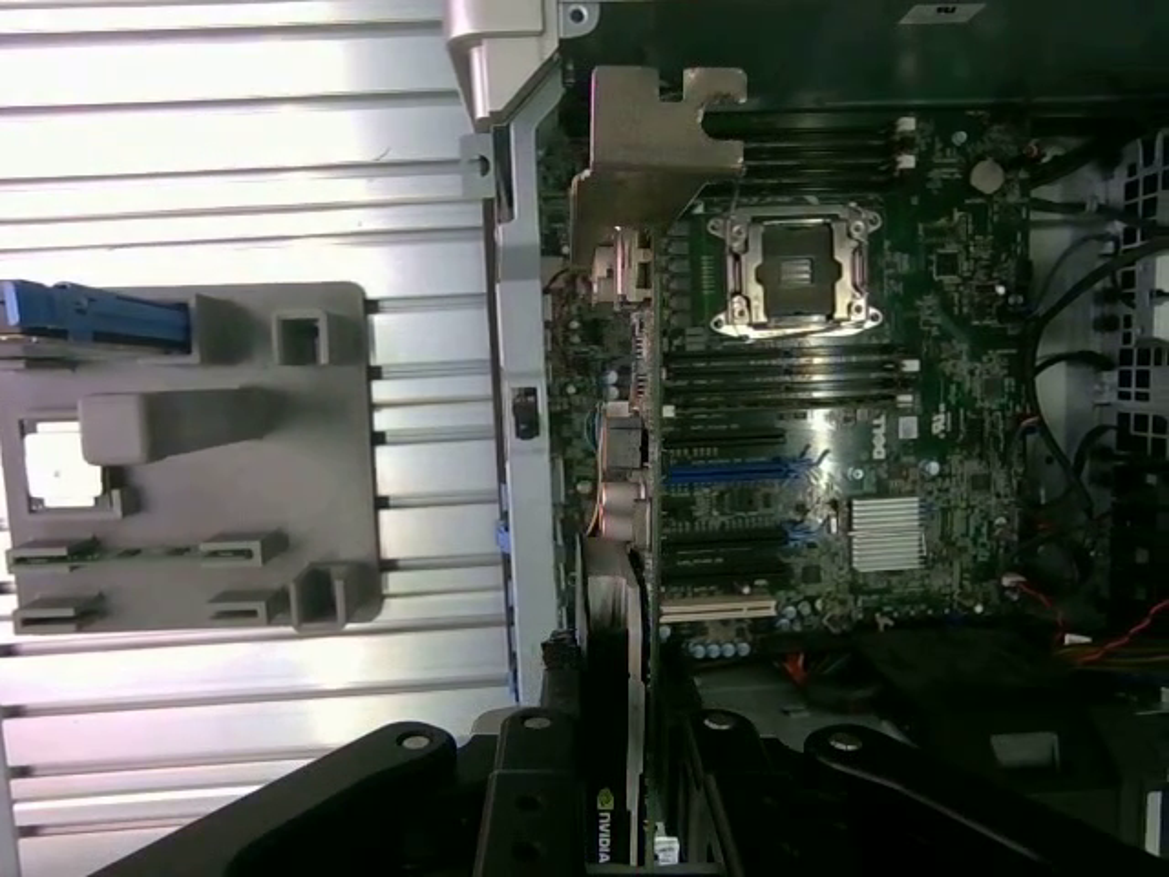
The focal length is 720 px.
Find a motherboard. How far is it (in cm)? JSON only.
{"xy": [789, 410], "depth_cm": 42.7}
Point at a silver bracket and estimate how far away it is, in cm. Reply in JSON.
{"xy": [651, 150], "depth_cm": 11.6}
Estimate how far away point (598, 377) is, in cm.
42.2
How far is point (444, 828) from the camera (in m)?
0.096
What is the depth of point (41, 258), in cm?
42.4
